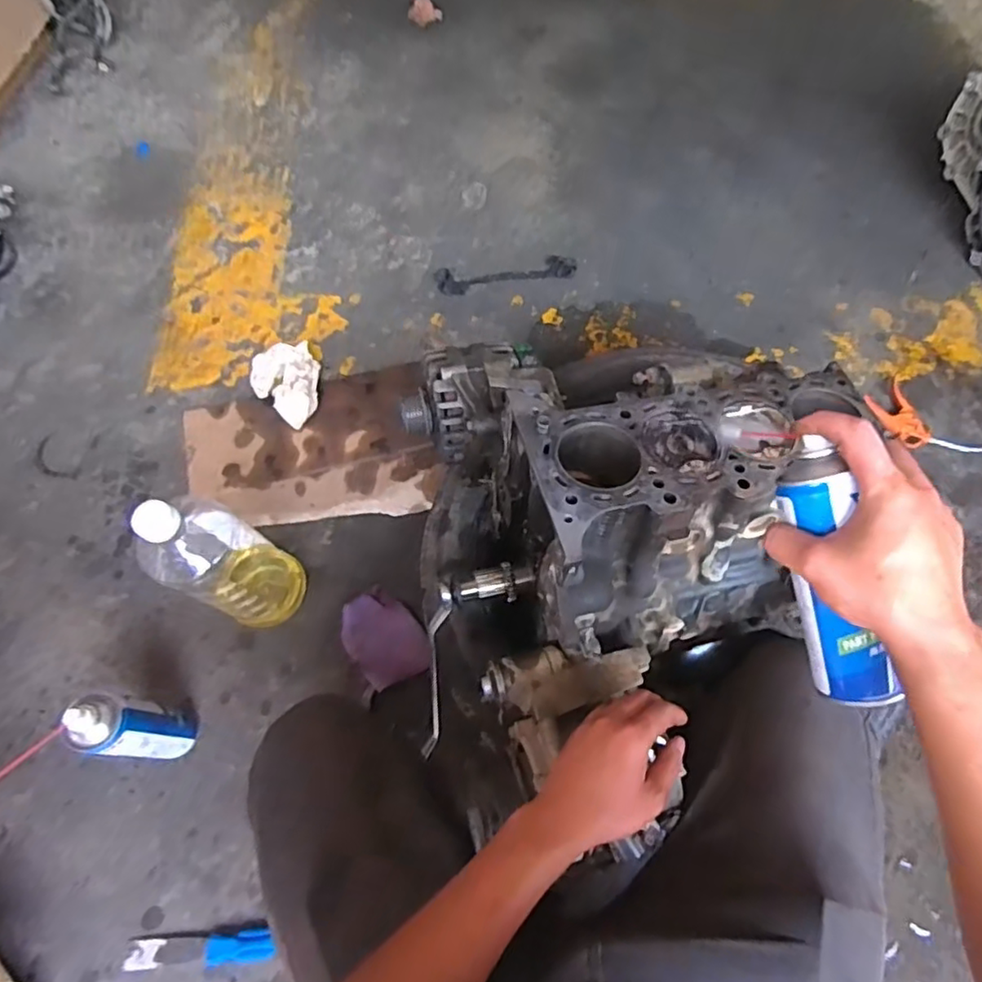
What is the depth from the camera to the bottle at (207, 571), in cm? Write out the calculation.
Edges: (130, 515), (302, 602)
True span across the line of sight ~ 23.7 cm
Span in the image = sqrt((302 - 130)**2 + (602 - 515)**2) = 193 px
Focal length ~ 620 px
Depth = focal length * true span / span in the image = 620 * 23.7 / 193 = 76.1 cm
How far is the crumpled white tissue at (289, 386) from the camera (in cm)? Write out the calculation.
Edges: (298, 343), (298, 430)
True span across the line of sight ~ 13.8 cm
Span in the image = 430 - 343 = 87 px
Depth = focal length * true span / span in the image = 620 * 13.8 / 87 = 98.3 cm
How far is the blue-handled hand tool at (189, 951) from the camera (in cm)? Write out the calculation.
Edges: (123, 960), (275, 943)
True span across the line of sight ~ 18.2 cm
Span in the image = sqrt((275 - 123)**2 + (960 - 943)**2) = 153 px
Depth = focal length * true span / span in the image = 620 * 18.2 / 153 = 73.8 cm
